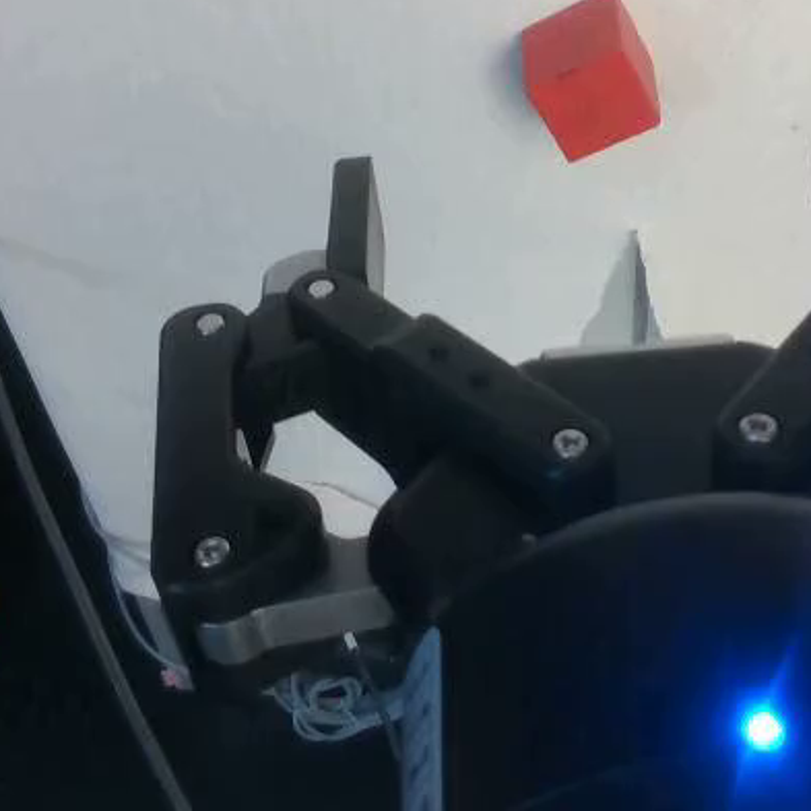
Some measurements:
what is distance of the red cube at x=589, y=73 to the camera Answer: 56 centimeters
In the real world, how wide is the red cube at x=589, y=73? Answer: 6 centimeters
